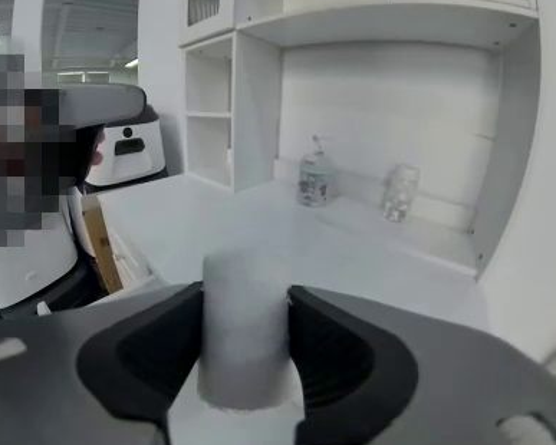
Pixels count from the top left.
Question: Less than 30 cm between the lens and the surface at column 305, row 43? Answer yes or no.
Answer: no

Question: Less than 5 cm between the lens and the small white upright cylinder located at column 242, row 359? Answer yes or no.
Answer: no

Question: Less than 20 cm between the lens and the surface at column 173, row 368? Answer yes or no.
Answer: yes

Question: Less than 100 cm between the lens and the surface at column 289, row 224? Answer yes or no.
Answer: yes

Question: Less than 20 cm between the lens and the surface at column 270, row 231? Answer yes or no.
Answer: no

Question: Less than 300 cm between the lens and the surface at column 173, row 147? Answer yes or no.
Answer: yes

